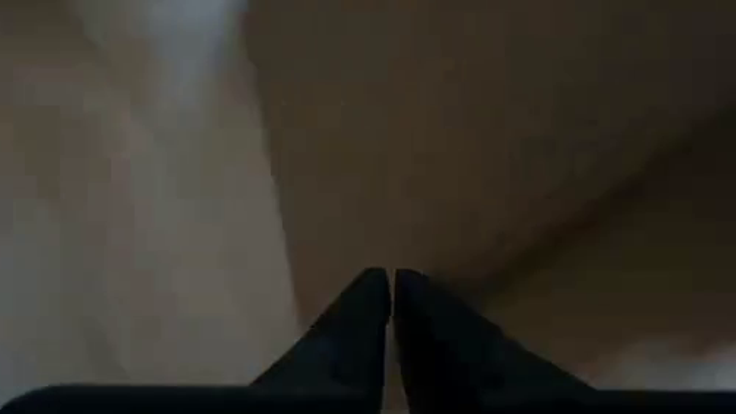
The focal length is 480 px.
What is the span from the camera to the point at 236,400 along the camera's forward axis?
34 millimetres

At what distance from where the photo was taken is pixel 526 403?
48 millimetres

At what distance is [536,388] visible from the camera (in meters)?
0.058

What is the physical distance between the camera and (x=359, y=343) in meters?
0.068

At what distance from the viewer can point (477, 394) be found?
0.191 ft

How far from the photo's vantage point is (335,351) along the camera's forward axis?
0.066 m

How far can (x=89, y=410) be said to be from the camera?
0.108 ft

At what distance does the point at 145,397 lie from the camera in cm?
3.3

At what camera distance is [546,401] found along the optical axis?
0.144 feet
